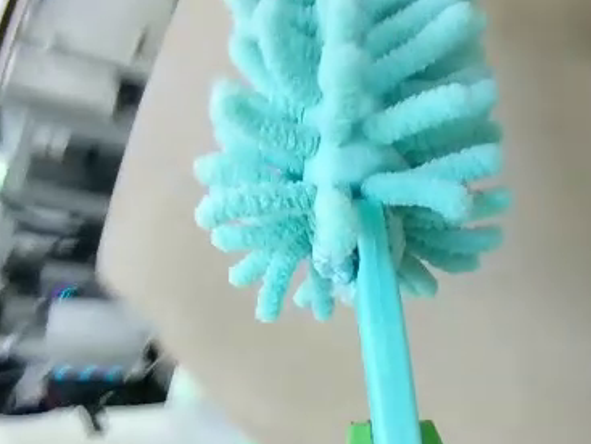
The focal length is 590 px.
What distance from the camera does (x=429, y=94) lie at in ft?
0.457

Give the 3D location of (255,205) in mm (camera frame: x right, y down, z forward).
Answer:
(-11, -5, 152)

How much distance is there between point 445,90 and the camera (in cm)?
13.8

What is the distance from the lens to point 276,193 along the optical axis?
151 millimetres

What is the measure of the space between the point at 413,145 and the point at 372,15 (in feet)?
0.136

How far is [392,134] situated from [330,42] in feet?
0.098

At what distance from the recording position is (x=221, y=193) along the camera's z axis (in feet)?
0.514

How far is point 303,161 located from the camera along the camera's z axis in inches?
5.93

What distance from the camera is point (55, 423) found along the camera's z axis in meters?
0.610

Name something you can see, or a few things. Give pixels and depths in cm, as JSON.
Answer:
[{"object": "duster", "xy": [342, 95], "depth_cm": 14.2}]

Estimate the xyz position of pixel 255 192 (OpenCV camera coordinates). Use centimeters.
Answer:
(-1.1, -0.8, 15.3)

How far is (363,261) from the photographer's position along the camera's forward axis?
0.437ft

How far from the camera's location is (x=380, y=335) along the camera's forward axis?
0.395 ft

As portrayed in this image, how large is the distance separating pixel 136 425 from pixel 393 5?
0.631 meters
